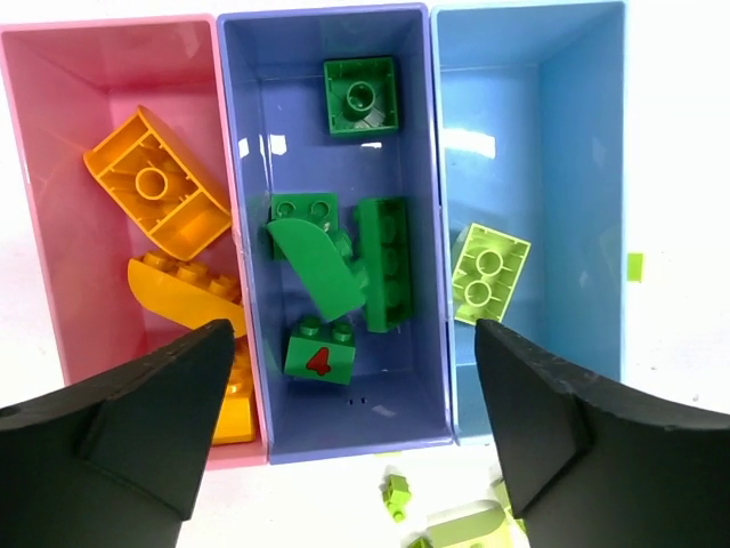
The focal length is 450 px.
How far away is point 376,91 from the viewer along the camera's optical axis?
0.675ft

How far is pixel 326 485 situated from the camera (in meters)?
0.259

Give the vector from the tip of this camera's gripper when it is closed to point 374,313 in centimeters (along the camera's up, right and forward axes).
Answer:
(0.0, 0.9, 7.0)

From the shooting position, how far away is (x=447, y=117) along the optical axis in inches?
9.02

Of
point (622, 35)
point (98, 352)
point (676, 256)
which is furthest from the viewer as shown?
point (676, 256)

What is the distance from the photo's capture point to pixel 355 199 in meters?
0.231

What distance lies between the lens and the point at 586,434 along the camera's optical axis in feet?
0.244

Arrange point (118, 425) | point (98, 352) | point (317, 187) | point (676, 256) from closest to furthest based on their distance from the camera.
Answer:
point (118, 425)
point (98, 352)
point (317, 187)
point (676, 256)

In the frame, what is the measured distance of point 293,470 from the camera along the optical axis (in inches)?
10.07

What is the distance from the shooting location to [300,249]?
0.200 metres

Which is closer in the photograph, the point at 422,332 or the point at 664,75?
the point at 422,332

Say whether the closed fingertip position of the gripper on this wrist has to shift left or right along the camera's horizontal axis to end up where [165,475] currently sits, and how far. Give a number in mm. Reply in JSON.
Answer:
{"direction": "left", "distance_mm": 41}

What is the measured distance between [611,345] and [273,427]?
0.145m

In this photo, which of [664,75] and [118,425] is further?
[664,75]

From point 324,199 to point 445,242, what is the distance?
0.226 feet

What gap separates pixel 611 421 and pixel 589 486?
0.58 inches

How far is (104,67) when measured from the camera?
18.5 centimetres

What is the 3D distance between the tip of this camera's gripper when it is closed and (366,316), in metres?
0.073

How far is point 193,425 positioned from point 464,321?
14.3 cm

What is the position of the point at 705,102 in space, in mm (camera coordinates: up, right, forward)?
(97, 184, 241)

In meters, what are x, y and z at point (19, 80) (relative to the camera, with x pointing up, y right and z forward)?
(0.070, -0.122, 0.155)

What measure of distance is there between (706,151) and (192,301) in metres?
0.283

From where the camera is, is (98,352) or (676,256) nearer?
(98,352)

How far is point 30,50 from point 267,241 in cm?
10.9

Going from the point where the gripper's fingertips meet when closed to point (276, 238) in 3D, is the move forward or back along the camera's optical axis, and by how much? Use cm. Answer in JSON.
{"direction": "forward", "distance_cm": 5.0}

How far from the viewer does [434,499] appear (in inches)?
10.41

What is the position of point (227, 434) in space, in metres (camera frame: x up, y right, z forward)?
(-0.062, -0.057, 0.180)
